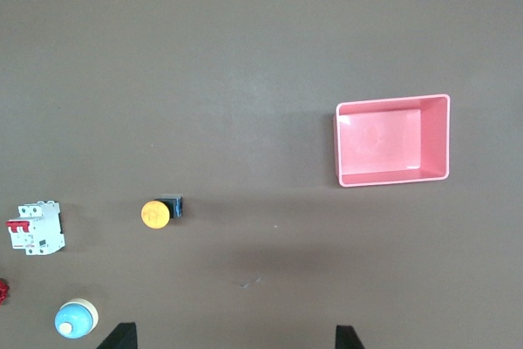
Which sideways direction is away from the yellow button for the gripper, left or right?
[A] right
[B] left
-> A
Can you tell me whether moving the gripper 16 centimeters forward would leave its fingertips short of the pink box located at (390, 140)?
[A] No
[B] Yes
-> B
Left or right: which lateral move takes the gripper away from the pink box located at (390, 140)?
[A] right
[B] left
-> B
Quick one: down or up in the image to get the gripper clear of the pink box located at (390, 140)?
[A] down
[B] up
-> A
